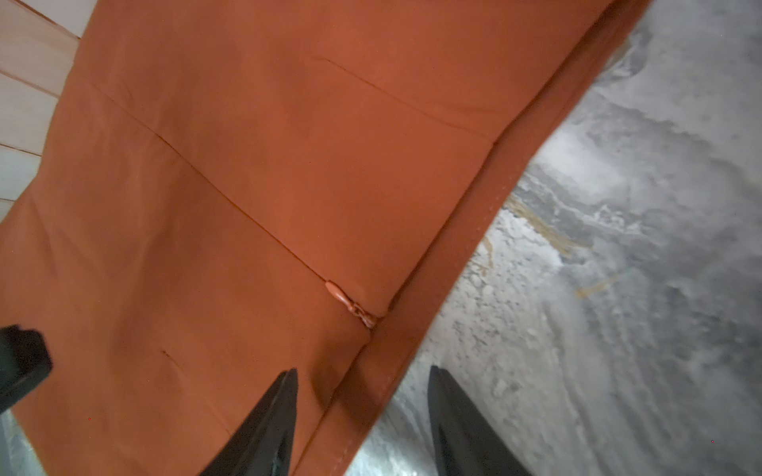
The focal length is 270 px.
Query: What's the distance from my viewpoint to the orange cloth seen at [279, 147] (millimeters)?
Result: I'd estimate 132mm.
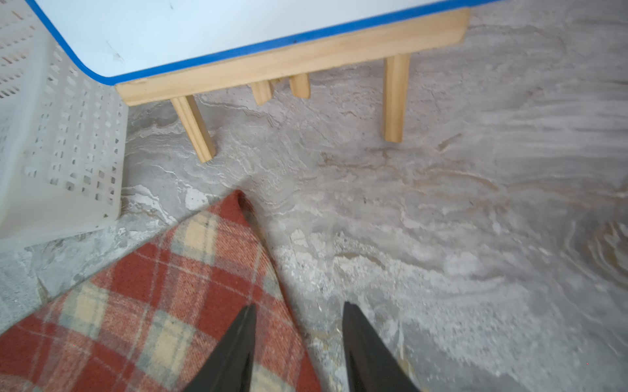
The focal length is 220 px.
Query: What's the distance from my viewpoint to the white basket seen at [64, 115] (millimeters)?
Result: I'd estimate 168mm.
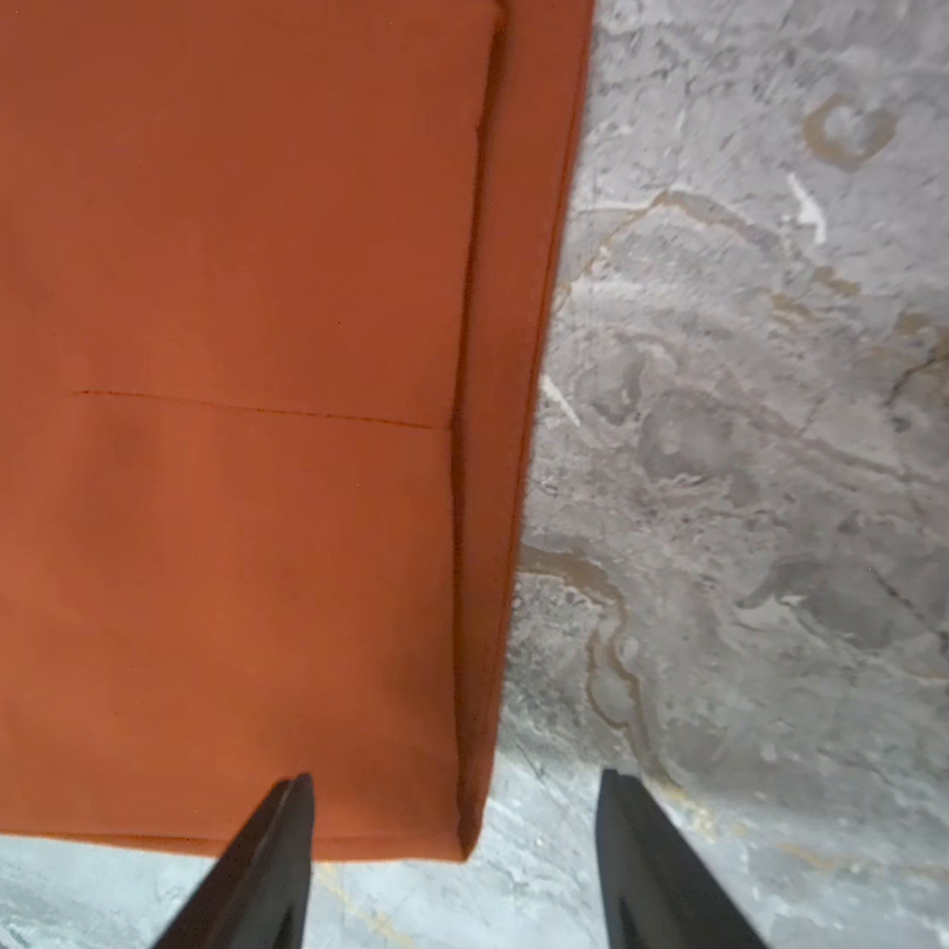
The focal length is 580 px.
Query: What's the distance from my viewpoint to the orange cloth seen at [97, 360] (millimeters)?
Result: I'd estimate 122mm.
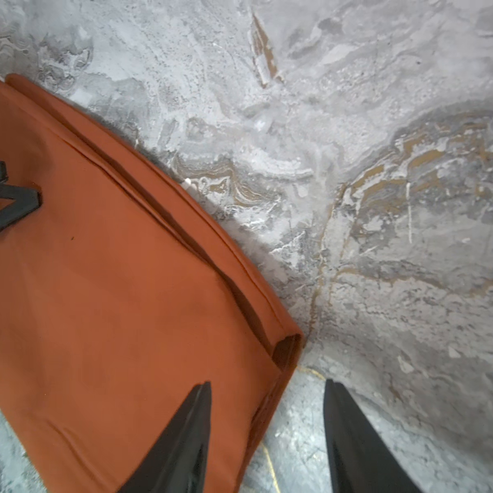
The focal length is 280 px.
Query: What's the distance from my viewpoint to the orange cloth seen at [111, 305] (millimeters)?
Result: I'd estimate 195mm.
